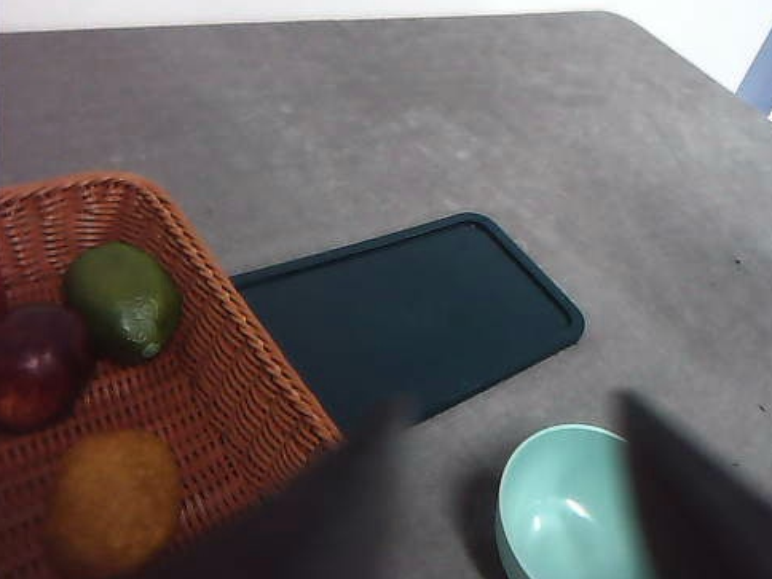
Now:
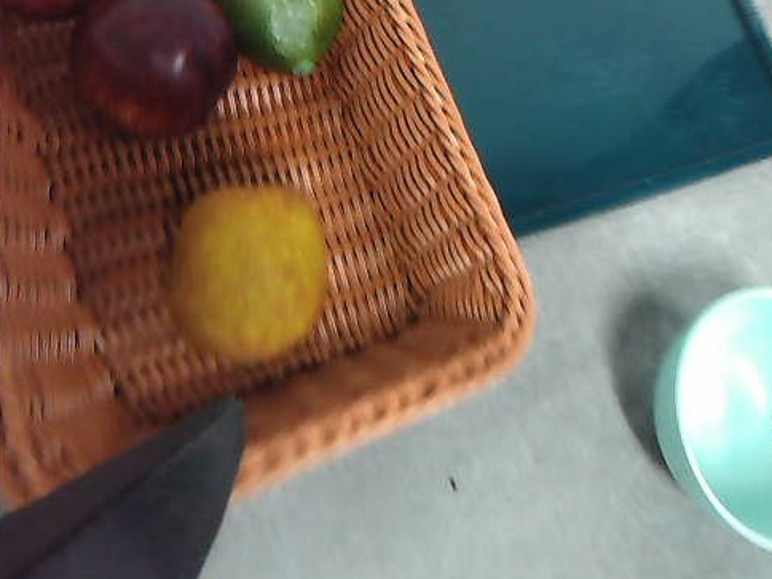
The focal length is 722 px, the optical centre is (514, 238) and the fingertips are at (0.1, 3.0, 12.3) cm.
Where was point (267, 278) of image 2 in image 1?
[126, 493]
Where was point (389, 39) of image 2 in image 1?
[218, 314]
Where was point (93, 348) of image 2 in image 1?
out of view
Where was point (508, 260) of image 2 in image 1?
[330, 439]
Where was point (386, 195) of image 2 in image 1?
[232, 434]
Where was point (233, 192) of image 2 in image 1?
[95, 437]
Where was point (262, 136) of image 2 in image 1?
[124, 415]
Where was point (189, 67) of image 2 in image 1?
[55, 358]
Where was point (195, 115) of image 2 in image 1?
[64, 399]
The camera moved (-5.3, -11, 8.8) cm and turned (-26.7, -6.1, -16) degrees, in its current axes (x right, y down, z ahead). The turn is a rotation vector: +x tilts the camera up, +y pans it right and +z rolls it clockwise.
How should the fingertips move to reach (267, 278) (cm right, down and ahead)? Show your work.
Same point in image 1: (126, 493)
Lens distortion: small
With the camera's turn undone = (126, 493) rotated by (26.7, 6.1, 16) degrees = (221, 48)
Parallax in y = 48 − 278 = -230 px
Pixels from centre = 48 − 238 = -190 px
Depth = (focal length × move down − pixels from centre × move ahead) ÷ parallax = (722 × (-11) − (-190) × 8.8) ÷ (-230) = (-7942 − (-1672)) ÷ (-230) = -6270 ÷ (-230) = 27.3 cm
Right of the camera = (x − centre x) × depth ÷ focal length = (267 − 514) × 27.3 ÷ 722 = -9.3 cm
Down from the camera = (y − centre y) × depth ÷ focal length = (278 − 238) × 27.3 ÷ 722 = 1.5 cm
Offset = (right, down, depth) − fingertips = (-9.3, 1.5, 27.3) − (0.1, 3.0, 12.3) = (-9.4, -1.5, 15.0) cm
Between the fingers? no
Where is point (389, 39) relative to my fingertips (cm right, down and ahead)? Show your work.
Same point in image 1: (218, 314)
Lens distortion: small
With the camera's turn undone = (218, 314) rotated by (26.7, 6.1, 16) degrees = (322, -108)
Parallax in y = -108 − 39 = -147 px
Pixels from centre = -108 − 238 = -346 px
Depth = (focal length × move down − pixels from centre × move ahead) ÷ parallax = (722 × (-11) − (-346) × 8.8) ÷ (-147) = (-7942 − (-3044.8)) ÷ (-147) = -4897.2 ÷ (-147) = 33.3 cm
Right of the camera = (x − centre x) × depth ÷ focal length = (389 − 514) × 33.3 ÷ 722 = -5.8 cm
Down from the camera = (y − centre y) × depth ÷ focal length = (39 − 238) × 33.3 ÷ 722 = -9.2 cm
Offset = (right, down, depth) − fingertips = (-5.8, -9.2, 33.3) − (0.1, 3.0, 12.3) = (-5.9, -12.2, 21.0) cm
Between the fingers? no
